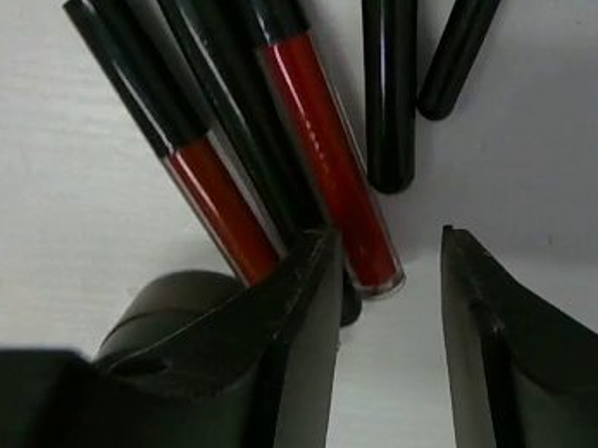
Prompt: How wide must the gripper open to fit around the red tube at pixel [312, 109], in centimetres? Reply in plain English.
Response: For the red tube at pixel [312, 109], the width is 1.1 centimetres.

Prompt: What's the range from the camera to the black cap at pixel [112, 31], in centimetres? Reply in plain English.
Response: The black cap at pixel [112, 31] sits 14.3 centimetres from the camera.

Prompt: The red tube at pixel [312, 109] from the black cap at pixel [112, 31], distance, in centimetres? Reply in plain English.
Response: The red tube at pixel [312, 109] and the black cap at pixel [112, 31] sit about 4.5 centimetres from each other.

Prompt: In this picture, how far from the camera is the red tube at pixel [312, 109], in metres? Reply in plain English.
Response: The z-distance from the camera to the red tube at pixel [312, 109] is 0.145 metres.

